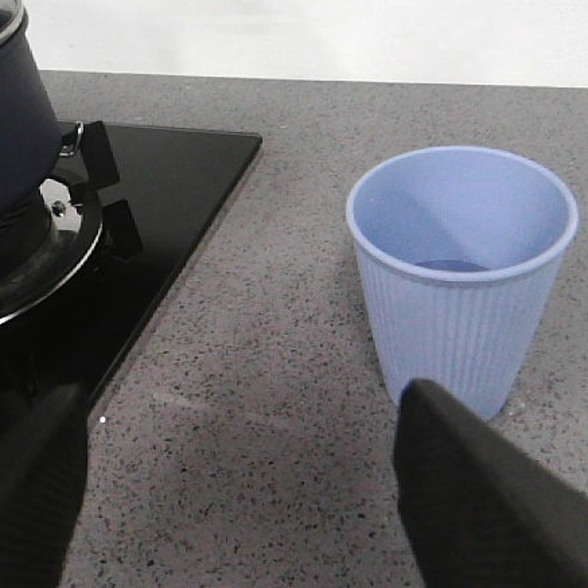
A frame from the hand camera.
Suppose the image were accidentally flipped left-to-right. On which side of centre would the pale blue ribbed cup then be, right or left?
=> left
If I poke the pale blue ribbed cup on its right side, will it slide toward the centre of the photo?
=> yes
